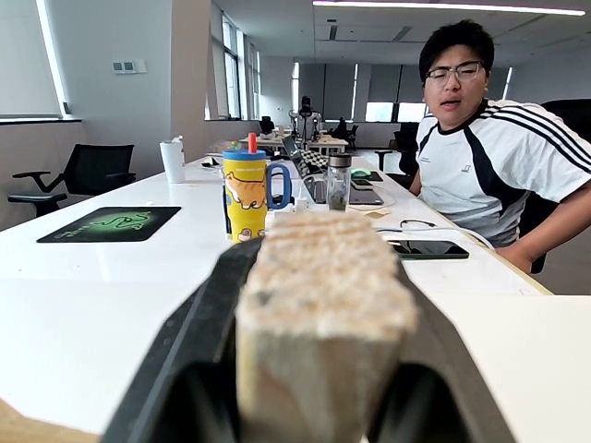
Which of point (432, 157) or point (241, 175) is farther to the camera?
point (432, 157)

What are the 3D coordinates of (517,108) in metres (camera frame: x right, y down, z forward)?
(0.621, -0.363, 0.804)

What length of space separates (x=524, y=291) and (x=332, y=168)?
0.496 m

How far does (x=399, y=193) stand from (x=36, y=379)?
1.108 metres

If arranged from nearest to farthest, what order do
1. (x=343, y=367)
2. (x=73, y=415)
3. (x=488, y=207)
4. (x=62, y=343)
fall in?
(x=343, y=367) → (x=73, y=415) → (x=62, y=343) → (x=488, y=207)

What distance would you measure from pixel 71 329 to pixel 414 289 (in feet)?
1.514

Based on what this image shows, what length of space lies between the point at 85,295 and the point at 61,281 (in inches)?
3.45

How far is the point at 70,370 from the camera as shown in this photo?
309 millimetres

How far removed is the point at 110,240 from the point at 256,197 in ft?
1.246

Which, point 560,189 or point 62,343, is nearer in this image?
point 62,343

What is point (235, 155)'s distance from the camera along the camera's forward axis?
525 mm

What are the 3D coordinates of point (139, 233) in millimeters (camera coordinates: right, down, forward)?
(-399, -3, 696)

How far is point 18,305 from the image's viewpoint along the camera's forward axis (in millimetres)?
419

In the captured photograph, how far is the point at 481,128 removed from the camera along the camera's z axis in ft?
2.749

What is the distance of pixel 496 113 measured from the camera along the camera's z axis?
82.1cm

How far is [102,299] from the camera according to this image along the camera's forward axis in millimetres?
437

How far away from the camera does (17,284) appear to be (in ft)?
1.548

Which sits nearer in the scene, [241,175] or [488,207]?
[241,175]

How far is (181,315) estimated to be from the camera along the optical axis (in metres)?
0.067

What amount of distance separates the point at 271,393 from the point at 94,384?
0.335 metres

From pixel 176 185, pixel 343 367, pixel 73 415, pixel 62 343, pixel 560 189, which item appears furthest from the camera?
pixel 176 185

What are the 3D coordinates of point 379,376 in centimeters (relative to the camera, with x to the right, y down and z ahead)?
(1.7, 3.0, 6.0)

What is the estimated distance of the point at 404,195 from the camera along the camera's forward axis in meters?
1.103
